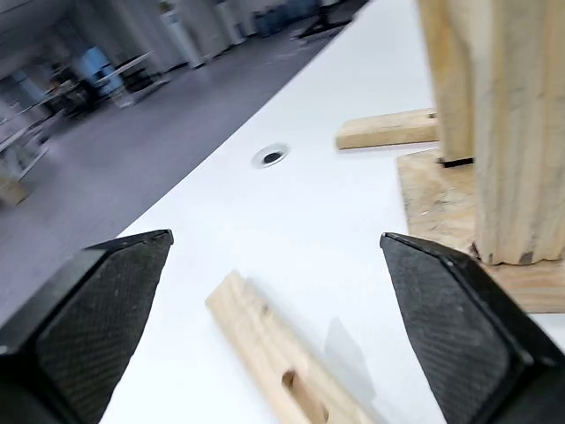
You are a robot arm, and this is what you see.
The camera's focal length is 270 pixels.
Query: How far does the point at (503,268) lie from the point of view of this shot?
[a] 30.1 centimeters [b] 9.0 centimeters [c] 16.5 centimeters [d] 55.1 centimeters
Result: c
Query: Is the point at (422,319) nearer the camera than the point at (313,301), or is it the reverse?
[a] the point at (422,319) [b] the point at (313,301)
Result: a
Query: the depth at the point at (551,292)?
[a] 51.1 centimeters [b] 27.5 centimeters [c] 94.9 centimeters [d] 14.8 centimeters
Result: d
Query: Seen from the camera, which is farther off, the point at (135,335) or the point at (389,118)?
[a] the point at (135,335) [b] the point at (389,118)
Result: b
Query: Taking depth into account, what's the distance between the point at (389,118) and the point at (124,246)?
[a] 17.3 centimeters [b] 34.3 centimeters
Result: b
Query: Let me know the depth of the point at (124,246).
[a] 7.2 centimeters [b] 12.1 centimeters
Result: a
